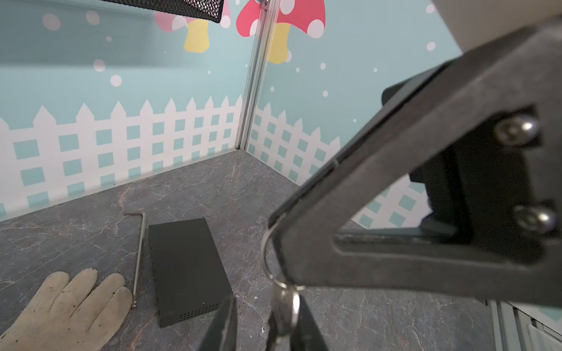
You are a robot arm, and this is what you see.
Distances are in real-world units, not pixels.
Query: How distant is the spot at (171, 199) from the spot at (264, 179)? Reply in plain English.
Result: The spot at (171, 199) lies at a distance from the spot at (264, 179) of about 26.1 centimeters.
Query: What's the as-the-crow-flies distance from the spot at (100, 291) to the spot at (148, 306)? Reply in plain English.
Result: Straight-line distance, the spot at (100, 291) to the spot at (148, 306): 6.6 centimeters.
Query: How much distance separates the camera from the spot at (100, 291)? Reply in plain English.
Result: The camera sees the spot at (100, 291) at a depth of 32.4 centimeters.
Query: How far off is the spot at (322, 20) from whoever took this picture? Reply in plain English.
Result: The distance from the camera to the spot at (322, 20) is 61.8 centimeters.
Query: How far off is the spot at (264, 179) from whoever took this picture? Reply in plain English.
Result: The distance between the lens and the spot at (264, 179) is 69.6 centimeters.
Query: Depth to the spot at (171, 199), please. Reply in plain English.
Result: Measured from the camera, the spot at (171, 199) is 52.2 centimeters away.
Query: How far into the scene is the spot at (2, 211), counting from the camera? Reply in plain English.
Result: The spot at (2, 211) is at a depth of 39.5 centimeters.
Query: how far the spot at (218, 236) from the spot at (322, 20)
Reply in plain English.
Result: The real-world distance between the spot at (218, 236) and the spot at (322, 20) is approximately 53.8 centimeters.
